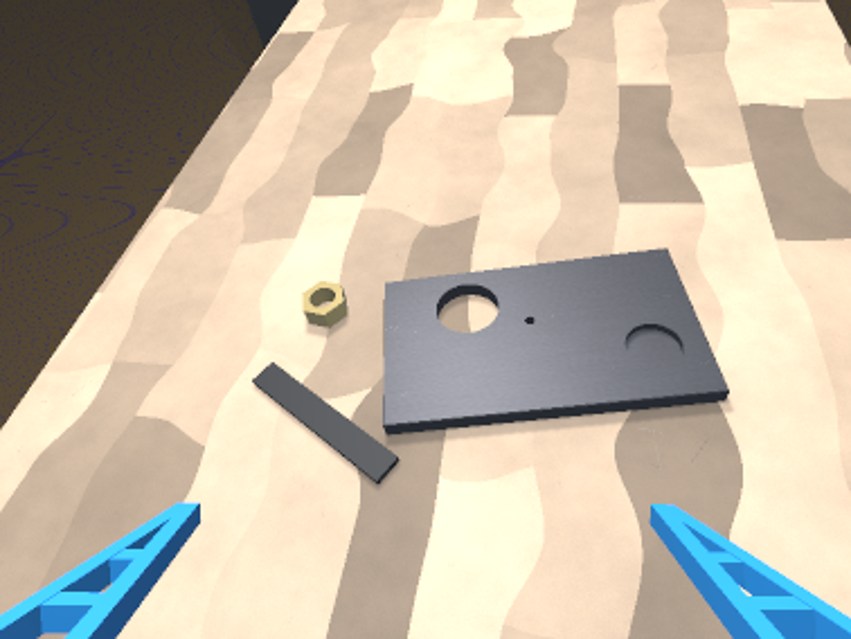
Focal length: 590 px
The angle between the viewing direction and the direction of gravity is 39 degrees.
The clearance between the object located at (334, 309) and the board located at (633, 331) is 0.025 metres.
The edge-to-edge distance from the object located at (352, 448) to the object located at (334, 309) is 0.035 metres.
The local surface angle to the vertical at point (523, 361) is 90 degrees.
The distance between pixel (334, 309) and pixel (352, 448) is 0.093 metres.
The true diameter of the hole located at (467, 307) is 0.038 metres.
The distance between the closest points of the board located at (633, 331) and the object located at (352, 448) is 0.007 metres.
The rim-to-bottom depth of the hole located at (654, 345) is 0.005 metres.
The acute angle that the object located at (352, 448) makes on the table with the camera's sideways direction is 40 degrees.
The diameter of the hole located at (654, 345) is 0.030 metres.
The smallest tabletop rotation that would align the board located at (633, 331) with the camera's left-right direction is 2 degrees.
